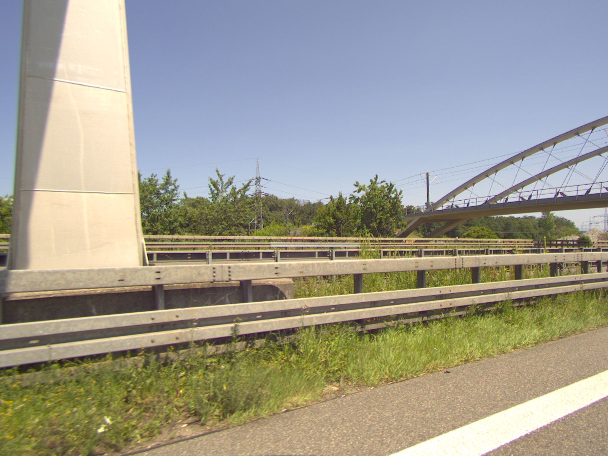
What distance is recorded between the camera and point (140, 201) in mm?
24479

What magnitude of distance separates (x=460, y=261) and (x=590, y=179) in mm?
43934

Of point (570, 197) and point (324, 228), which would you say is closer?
point (324, 228)

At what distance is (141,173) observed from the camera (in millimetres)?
24214

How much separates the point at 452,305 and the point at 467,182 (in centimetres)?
5537

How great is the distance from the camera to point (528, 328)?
559 centimetres

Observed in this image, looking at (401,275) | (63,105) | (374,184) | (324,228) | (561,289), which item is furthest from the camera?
(374,184)

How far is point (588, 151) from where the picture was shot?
50.2 meters

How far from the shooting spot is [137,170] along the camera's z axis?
85.4 feet

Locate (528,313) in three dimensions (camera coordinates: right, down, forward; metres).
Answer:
(3.65, 1.34, 6.30)

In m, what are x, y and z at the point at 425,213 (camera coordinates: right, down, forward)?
(20.85, -2.36, 65.65)

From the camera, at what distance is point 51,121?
12.4 ft

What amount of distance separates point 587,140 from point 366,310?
157 feet

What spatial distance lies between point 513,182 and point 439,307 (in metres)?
62.5

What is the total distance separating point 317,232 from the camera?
30.5 m

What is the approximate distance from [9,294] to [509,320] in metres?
6.39

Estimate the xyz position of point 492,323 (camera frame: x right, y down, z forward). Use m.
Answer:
(2.76, 1.35, 5.63)

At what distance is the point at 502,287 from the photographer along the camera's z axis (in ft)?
21.1

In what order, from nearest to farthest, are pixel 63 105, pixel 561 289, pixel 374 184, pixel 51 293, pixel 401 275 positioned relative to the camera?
pixel 51 293 < pixel 63 105 < pixel 401 275 < pixel 561 289 < pixel 374 184

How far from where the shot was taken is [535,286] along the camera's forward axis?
700 cm

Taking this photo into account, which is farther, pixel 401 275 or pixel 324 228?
pixel 324 228

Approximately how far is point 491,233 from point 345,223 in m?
21.5

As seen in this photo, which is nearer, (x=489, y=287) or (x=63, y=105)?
(x=63, y=105)
